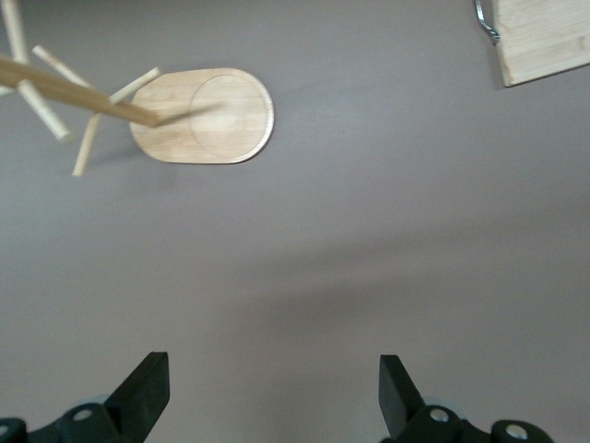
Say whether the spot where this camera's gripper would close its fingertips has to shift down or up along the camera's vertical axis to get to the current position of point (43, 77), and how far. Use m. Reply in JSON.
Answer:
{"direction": "up", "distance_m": 0.193}

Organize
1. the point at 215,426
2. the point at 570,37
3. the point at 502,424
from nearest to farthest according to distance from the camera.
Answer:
the point at 502,424 < the point at 570,37 < the point at 215,426

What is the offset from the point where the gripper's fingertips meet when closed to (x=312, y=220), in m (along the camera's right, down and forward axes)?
(0.032, -0.070, 0.383)

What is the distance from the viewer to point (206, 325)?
0.58m

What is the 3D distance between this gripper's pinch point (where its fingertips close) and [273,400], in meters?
0.49

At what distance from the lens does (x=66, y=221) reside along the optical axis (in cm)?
57.8

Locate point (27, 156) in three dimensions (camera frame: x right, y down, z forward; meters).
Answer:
(-0.434, -0.110, 0.567)

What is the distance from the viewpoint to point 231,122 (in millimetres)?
528

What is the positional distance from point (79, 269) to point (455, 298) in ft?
1.99

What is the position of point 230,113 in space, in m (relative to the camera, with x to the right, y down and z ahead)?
(-0.100, -0.166, 0.526)

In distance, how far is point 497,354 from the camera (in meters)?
0.56

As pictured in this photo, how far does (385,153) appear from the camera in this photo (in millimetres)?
525

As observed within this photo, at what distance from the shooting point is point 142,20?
0.52m

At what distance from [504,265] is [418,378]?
0.734 feet

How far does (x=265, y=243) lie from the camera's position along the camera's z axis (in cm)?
55.8

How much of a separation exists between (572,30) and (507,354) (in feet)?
1.53

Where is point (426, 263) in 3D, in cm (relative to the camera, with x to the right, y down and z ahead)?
(19.6, 5.8, 54.3)

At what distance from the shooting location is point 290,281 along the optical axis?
22.18 inches

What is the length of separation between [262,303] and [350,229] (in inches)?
7.22

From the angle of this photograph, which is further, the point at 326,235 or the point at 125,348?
the point at 125,348

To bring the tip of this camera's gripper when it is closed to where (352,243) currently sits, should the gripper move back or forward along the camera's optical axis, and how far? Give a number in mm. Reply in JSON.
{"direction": "forward", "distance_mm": 384}

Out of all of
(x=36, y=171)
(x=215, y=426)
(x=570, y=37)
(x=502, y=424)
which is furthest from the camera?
(x=215, y=426)

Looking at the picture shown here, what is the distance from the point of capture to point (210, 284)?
1.885ft

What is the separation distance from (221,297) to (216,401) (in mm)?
184

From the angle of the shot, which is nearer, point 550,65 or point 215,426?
point 550,65

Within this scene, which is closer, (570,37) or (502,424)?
(502,424)

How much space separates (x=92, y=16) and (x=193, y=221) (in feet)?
1.11
